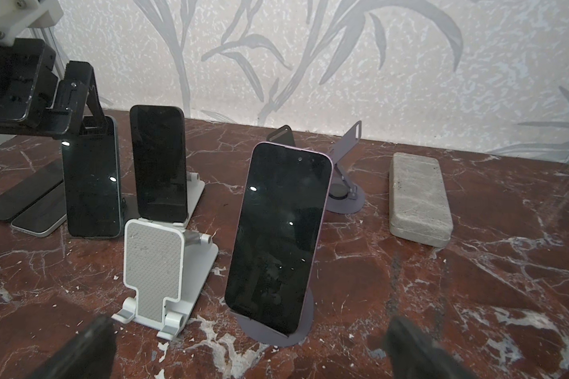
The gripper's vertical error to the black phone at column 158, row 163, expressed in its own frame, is 0.060 m down.
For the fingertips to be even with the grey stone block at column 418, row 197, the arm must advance 0.256 m.
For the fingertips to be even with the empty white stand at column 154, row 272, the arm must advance 0.130 m.
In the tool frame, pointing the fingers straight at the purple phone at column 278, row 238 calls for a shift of 0.024 m right and 0.061 m down.
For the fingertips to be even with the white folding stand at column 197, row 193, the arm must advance 0.310 m.
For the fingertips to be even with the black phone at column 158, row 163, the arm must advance 0.260 m.
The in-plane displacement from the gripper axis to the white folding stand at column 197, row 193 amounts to 0.084 m left and 0.132 m down.
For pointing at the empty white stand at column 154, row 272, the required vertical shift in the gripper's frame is down.
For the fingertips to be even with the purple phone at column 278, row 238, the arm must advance 0.121 m.
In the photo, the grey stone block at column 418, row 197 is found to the right of the gripper.
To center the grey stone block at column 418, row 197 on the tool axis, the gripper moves 0.230 m right and 0.105 m down.
